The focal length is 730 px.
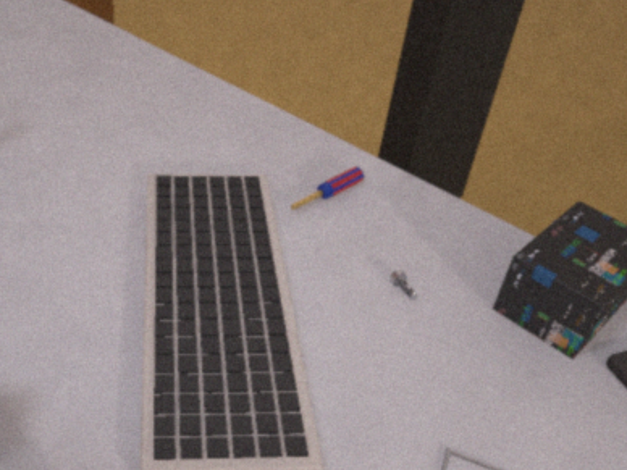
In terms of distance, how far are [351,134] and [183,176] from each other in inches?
70.14

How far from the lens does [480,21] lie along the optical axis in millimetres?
1741

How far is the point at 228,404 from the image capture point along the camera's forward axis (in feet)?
1.837

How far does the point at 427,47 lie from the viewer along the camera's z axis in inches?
64.65

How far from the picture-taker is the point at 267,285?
0.661m

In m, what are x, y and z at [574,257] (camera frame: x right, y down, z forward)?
(0.221, 0.018, 0.669)

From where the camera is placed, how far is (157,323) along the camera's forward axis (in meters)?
0.606

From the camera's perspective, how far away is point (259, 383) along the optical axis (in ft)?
1.890

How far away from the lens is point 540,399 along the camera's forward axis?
63.0cm

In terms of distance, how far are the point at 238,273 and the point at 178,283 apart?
5.7cm

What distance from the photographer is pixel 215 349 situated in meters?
0.595

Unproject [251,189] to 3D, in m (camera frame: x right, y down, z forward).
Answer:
(-0.067, -0.048, 0.766)

